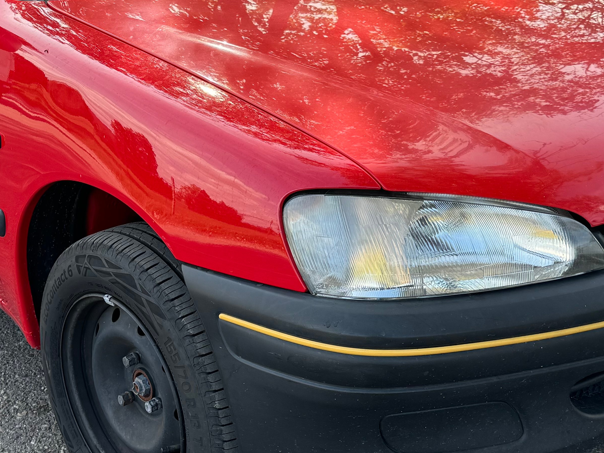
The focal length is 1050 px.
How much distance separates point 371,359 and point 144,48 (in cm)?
88

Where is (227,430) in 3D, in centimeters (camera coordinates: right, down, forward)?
(-15, 39, 207)

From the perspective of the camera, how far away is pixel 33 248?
8.45 feet

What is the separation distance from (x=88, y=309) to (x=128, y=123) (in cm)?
51

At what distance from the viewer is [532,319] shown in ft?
6.22

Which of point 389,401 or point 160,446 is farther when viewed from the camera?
point 160,446

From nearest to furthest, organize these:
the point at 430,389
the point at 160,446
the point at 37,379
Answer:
1. the point at 430,389
2. the point at 160,446
3. the point at 37,379

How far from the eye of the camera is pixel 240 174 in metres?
1.93

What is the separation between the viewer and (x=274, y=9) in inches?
101

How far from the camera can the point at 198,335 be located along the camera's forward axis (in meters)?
2.04

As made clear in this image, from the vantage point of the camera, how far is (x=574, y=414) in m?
2.04

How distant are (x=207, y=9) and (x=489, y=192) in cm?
94

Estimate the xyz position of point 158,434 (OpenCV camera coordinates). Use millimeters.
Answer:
(-322, 462, 2382)

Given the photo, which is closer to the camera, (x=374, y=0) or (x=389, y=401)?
(x=389, y=401)

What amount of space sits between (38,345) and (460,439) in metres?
1.17

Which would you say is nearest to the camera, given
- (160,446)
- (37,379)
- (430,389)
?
(430,389)

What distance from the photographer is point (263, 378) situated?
76.8 inches

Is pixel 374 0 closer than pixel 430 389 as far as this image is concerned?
No

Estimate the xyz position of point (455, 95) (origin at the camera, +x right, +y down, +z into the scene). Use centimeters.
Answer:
(31, -27, 214)

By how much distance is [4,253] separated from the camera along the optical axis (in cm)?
259

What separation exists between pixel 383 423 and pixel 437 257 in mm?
315

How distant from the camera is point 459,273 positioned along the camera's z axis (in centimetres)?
190

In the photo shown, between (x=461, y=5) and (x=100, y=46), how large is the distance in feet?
3.27
